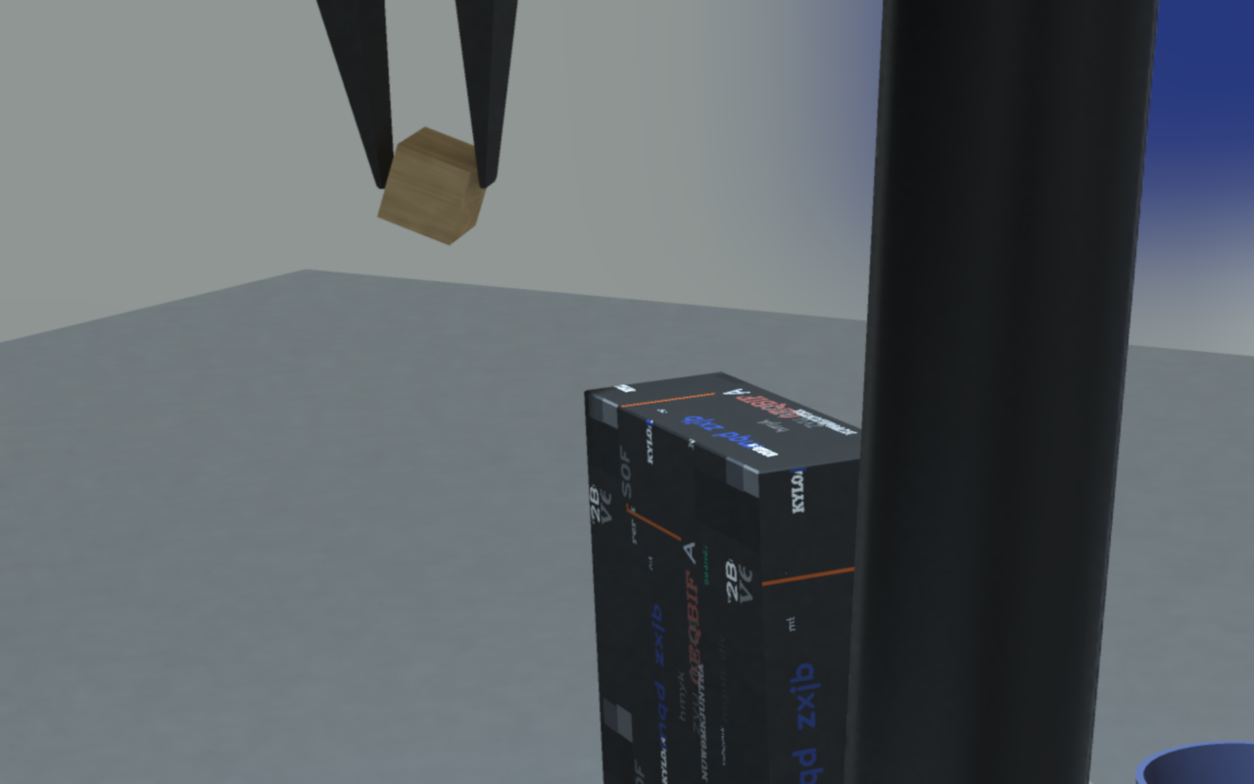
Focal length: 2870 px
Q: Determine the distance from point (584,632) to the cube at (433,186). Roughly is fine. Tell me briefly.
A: Just about 122 in.
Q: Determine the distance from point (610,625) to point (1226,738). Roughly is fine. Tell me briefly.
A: Just about 100 in.
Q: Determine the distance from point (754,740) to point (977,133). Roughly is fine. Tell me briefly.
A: Just about 21 in.
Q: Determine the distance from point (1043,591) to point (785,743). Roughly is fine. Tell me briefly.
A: Just about 19 in.
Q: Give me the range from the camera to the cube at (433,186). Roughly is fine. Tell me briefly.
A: Looks like 44 in.
